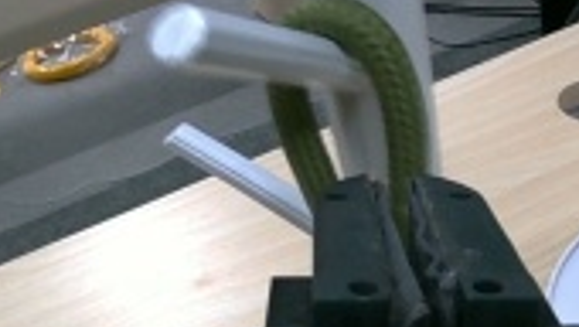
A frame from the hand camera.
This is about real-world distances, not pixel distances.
- range the point at (x=284, y=246) to the point at (x=127, y=260): 8.7 centimeters.
- range the point at (x=536, y=97) to the point at (x=80, y=117): 167.8 centimeters.
- range the point at (x=577, y=172) to the point at (x=485, y=8): 168.3 centimeters.
- the point at (x=444, y=291) observed depth: 8.3 centimeters.
- farther from lens, the point at (x=577, y=172) or the point at (x=536, y=97): The point at (x=536, y=97).
- how much farther the point at (x=485, y=8) is than the point at (x=127, y=260): 156.6 centimeters.
- viewer distance to the point at (x=284, y=246): 38.3 centimeters.
